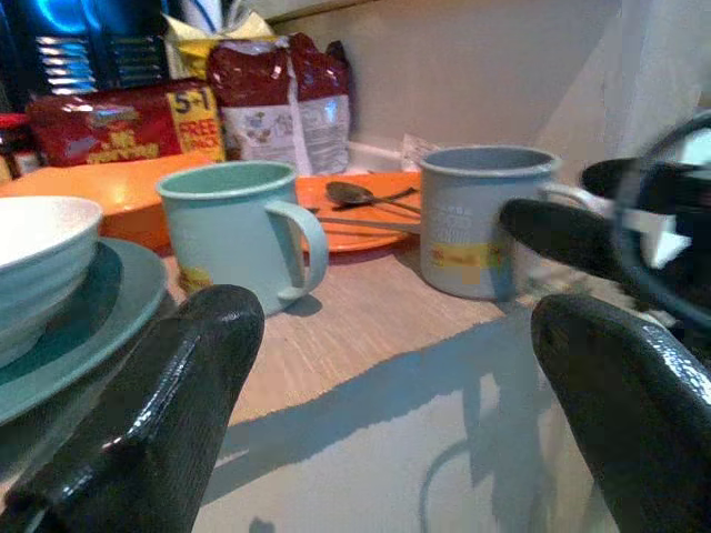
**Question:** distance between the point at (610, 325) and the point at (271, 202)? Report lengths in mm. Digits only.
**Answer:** 193

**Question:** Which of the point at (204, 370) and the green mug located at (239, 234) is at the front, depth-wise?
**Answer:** point at (204, 370)

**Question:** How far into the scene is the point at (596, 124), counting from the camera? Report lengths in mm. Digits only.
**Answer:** 320

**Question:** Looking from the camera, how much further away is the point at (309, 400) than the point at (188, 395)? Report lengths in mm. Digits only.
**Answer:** 137

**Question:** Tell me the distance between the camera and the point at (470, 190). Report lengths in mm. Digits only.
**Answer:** 245

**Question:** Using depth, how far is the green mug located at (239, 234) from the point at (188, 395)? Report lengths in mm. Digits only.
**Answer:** 181

